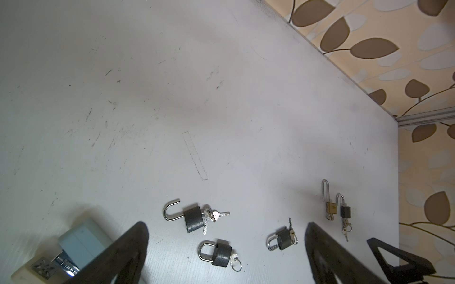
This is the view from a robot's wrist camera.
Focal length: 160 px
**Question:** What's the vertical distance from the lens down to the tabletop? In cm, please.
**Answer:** 28.6 centimeters

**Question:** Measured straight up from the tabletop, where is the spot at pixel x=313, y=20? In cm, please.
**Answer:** 3.0 centimeters

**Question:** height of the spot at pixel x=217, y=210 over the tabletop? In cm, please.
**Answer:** 0.0 centimeters

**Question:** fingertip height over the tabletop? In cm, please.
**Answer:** 19.5 centimeters

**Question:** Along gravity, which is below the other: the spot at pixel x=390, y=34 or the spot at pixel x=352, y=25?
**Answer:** The spot at pixel x=352, y=25

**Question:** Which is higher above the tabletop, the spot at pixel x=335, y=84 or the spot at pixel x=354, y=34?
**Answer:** The spot at pixel x=354, y=34

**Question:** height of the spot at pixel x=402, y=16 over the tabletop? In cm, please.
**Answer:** 15.9 centimeters

